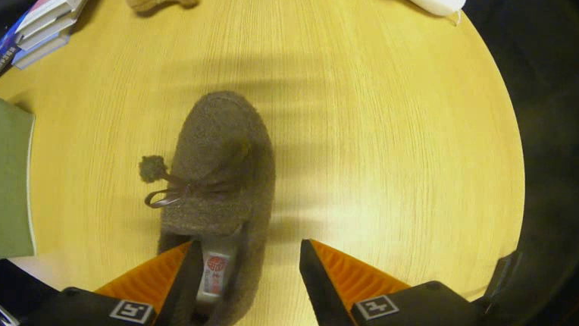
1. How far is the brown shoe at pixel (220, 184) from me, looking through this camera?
That's 165 mm.
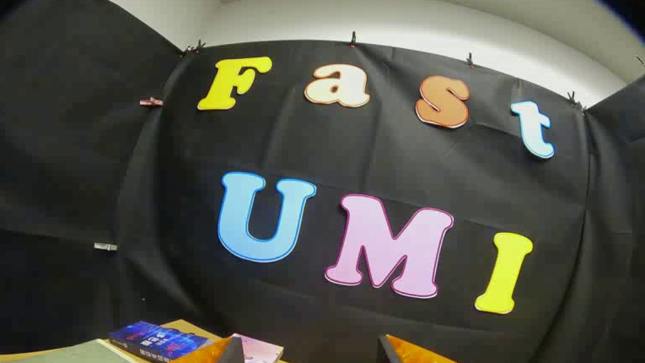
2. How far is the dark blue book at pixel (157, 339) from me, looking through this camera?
That's 528 mm.
